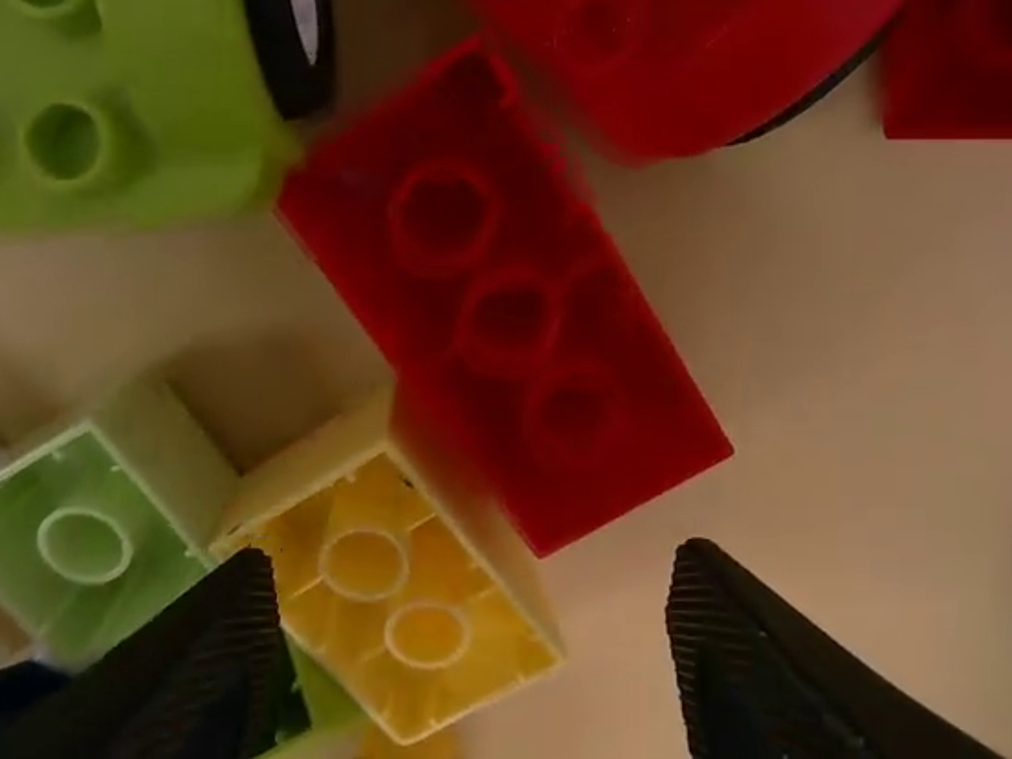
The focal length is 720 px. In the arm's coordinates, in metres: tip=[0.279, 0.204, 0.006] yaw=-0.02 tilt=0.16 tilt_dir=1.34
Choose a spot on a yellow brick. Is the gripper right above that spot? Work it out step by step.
Yellow brick: pixel (398, 583)
Going straight down, the gripper lands at: (473, 537)
Gap right in the image ≈ -0.012 m
Gap up in the image ≈ -0.009 m
Image right, in the arm's axes = (cos(yaw), sin(yaw)) = (cos(-0.02), sin(-0.02)) = (1.000, -0.020)
Image up, in the arm's axes = (-sin(yaw), cos(yaw)) = (0.020, 1.000)
Move = gap right × image right + gap up × image up = -0.012 × (1.000, -0.020) + (-0.009) × (0.020, 1.000) = (-0.012, -0.009) m
Goal = tip + move = (0.279, 0.204) + (-0.012, -0.009) = (0.267, 0.195) m
Length of the move = √((-0.012)² + (-0.009)²) = 0.015 m
Lined up (within 0.02 m)? 0.015 < 0.02, so yes
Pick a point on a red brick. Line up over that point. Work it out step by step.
Red brick: pixel (503, 310)
Going straight down, the gripper lands at: (473, 537)
Gap right in the image ≈ 0.004 m
Gap up in the image ≈ 0.034 m
Image right, in the arm's axes = (cos(yaw), sin(yaw)) = (cos(-0.02), sin(-0.02)) = (1.000, -0.020)
Image up, in the arm's axes = (-sin(yaw), cos(yaw)) = (0.020, 1.000)
Move = gap right × image right + gap up × image up = 0.004 × (1.000, -0.020) + 0.034 × (0.020, 1.000) = (0.005, 0.034) m
Goal = tip + move = (0.279, 0.204) + (0.005, 0.034) = (0.284, 0.238) m
Length of the move = √(0.005² + 0.034²) = 0.034 m
Lined up already (within 0.02 m)? 0.034 ≥ 0.02, so no
